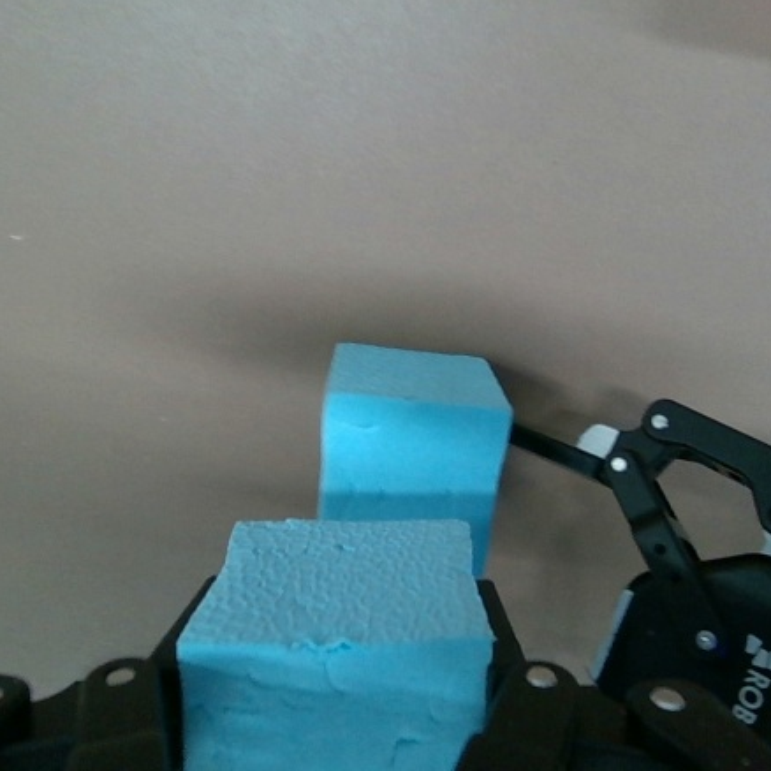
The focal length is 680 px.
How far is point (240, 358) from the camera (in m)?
0.27
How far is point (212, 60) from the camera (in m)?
0.24
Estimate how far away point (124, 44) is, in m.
0.24
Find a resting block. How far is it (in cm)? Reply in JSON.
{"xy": [411, 455], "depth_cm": 21.4}
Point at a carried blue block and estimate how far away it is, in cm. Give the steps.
Position in the image: (335, 639)
Endpoints: (176, 645), (491, 645)
Span in the image = 491 - 176 = 315 px
Real span: about 5.4 cm
Distance = focal length * real span / span in the image = 680 * 5.4 / 315 = 11.7 cm
